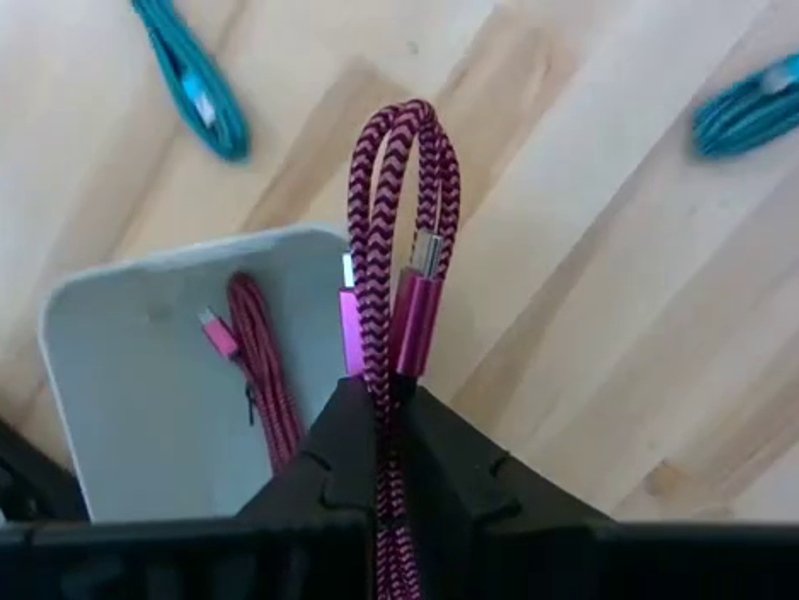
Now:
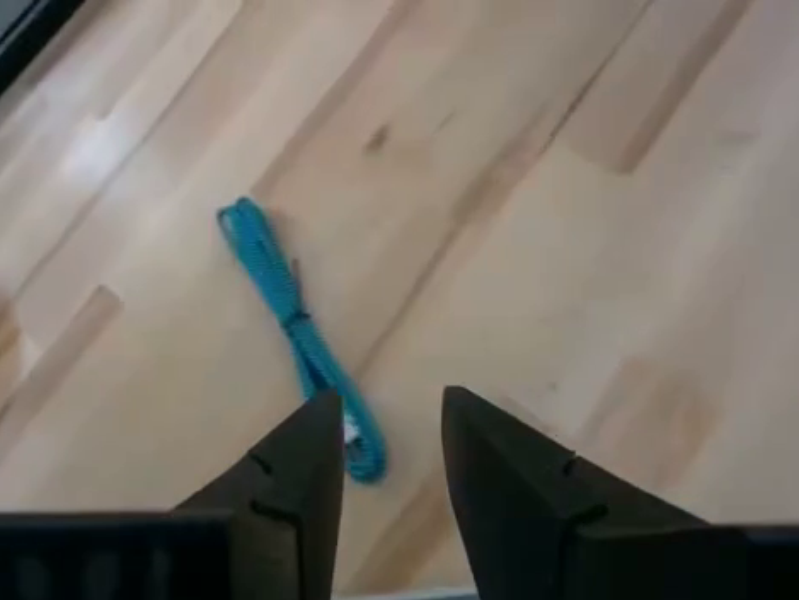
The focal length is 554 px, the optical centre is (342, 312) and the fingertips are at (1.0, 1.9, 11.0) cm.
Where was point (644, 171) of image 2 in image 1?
out of view
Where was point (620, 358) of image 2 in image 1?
[489, 8]
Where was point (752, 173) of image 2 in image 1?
out of view
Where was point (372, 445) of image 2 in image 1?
[229, 127]
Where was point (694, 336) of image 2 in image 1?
out of view
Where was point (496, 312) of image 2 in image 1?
out of view
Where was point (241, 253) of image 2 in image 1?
out of view
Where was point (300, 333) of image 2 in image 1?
[154, 11]
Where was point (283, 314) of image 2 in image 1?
out of view
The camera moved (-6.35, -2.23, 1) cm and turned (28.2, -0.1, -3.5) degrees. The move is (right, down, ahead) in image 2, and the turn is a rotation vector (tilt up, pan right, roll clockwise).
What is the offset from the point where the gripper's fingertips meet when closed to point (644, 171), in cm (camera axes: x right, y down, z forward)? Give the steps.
Match in image 1: out of view, so can't triangulate
Estimated depth ≈ 28.0 cm
Right of the camera ≈ 15.5 cm
Down from the camera ≈ -7.2 cm
From the fingertips = (right, down, depth) - fingertips = (15.5, -7.2, 28.0) - (1.0, 1.9, 11.0) = (14.5, -9.1, 17.0) cm
Between the fingers? no
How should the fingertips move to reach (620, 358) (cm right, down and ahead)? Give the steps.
Match in image 1: (489, 8)
Lens distortion: small
Corrected for the turn = (489, 8) rotated by (-28.2, 0.1, 3.5) degrees = (481, 314)
Parallax in x = 481 - 620 = -139 px
Pixels from centre = 481 - 342 = 139 px
Depth = (focal length · move right - pixels from centre · move ahead) / parallax = (554 · (-6.35) - 139 · 1) / (-139) = (-3517.9 - 139) / (-139) = -3656.9 / (-139) = 26.3 cm
Right of the camera ≈ 13.4 cm
Down from the camera ≈ 2.2 cm
From the fingertips = (right, down, depth) - fingertips = (13.4, 2.2, 26.3) - (1.0, 1.9, 11.0) = (12.4, 0.3, 15.3) cm
Between the fingers? no
